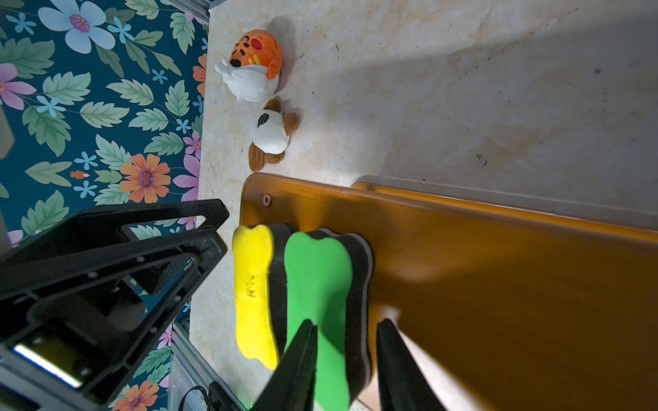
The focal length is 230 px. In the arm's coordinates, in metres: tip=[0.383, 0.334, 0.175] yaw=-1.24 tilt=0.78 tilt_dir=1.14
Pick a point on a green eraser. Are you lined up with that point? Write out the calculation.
Green eraser: pixel (317, 281)
Where the gripper would land, going straight down: (340, 331)
Error right in the image ≈ -0.012 m
Error up in the image ≈ 0.018 m
Image right, in the arm's axes = (cos(yaw), sin(yaw)) = (cos(-1.24), sin(-1.24)) = (0.325, -0.946)
Image up, in the arm's axes = (-sin(yaw), cos(yaw)) = (0.946, 0.325)
Move = error right · image right + error up · image up = -0.012 · (0.325, -0.946) + 0.018 · (0.946, 0.325) = (0.013, 0.017) m
Target = tip + move = (0.383, 0.334) + (0.013, 0.017) = (0.396, 0.351) m
Length of the move = √(0.013² + 0.017²) = 0.021 m
Lined up (within 0.02 m)? 0.021 ≥ 0.02, so no
